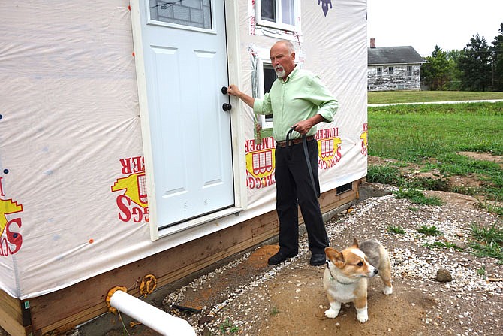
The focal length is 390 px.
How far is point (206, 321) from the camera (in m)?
3.047
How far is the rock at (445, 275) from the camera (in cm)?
335.0
